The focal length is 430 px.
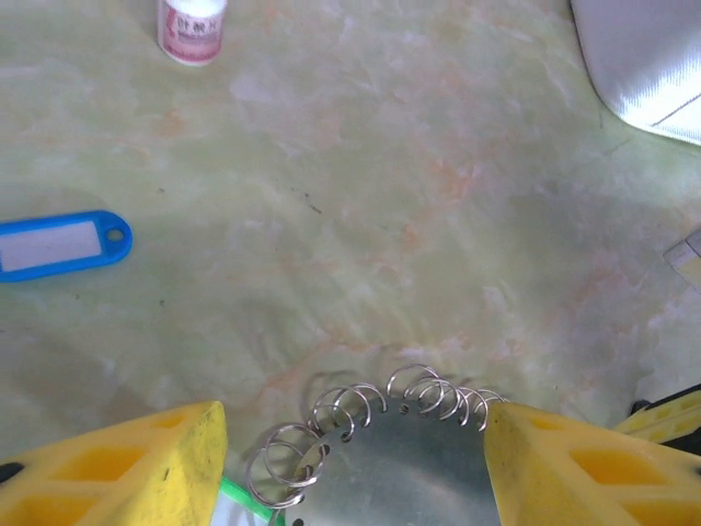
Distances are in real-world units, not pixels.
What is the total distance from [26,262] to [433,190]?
0.603 feet

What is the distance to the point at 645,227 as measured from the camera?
29.8 cm

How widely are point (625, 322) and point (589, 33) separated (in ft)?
0.74

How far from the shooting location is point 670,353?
26.6 centimetres

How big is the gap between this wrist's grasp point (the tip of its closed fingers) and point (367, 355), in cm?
9.5

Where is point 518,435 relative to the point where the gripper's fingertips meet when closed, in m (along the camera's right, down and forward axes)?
(0.029, 0.002, -0.018)

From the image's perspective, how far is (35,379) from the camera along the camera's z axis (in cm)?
14.2

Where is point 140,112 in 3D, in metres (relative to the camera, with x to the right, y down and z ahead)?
(-0.091, -0.065, 0.186)

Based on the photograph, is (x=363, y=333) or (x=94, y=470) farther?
(x=363, y=333)

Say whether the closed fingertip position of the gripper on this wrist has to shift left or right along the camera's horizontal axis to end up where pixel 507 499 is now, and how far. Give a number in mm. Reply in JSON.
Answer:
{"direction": "right", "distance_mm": 30}

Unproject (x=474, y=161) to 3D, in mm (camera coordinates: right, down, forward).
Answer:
(73, -60, 254)

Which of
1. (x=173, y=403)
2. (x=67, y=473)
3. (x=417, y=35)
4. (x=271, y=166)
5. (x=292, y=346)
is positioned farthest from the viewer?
(x=417, y=35)

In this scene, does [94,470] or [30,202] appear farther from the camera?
[30,202]

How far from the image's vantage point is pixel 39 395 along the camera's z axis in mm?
142

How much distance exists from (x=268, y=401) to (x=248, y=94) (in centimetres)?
14.3

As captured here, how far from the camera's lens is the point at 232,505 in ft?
0.49

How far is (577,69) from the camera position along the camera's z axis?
32.9 cm

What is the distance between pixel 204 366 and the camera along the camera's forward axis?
16.3cm

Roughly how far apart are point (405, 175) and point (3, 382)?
0.622ft

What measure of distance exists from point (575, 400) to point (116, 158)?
0.818 ft

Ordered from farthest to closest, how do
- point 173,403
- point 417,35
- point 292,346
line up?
point 417,35 → point 292,346 → point 173,403

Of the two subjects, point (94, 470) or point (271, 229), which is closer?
point (94, 470)

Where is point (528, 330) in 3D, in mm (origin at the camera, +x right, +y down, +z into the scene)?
(95, 36, 229)

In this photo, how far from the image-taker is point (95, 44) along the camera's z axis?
0.19 meters

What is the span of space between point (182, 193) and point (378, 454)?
137 millimetres

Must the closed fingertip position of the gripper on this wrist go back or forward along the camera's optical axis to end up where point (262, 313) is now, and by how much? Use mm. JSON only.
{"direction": "forward", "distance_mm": 83}

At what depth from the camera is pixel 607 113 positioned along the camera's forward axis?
1.067ft
